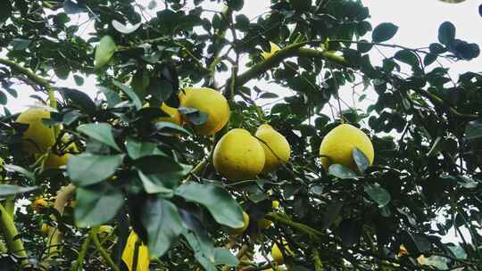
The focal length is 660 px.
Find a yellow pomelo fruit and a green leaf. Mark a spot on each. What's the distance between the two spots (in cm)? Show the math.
Yellow pomelo fruit: pixel (344, 146), depth: about 171.0 cm
Green leaf: pixel (213, 202), depth: about 112.6 cm
Difference across the image: about 32.5 cm
Depth difference = 171.0 - 112.6 = 58.4 cm
Total distance = sqrt(difference across the image^2 + depth difference^2) = sqrt(32.5^2 + 58.4^2) = 66.8 cm
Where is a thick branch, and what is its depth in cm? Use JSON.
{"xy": [282, 57], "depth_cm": 177.8}
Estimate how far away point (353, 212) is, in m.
1.786
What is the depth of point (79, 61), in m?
2.170
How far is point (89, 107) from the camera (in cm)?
130.8
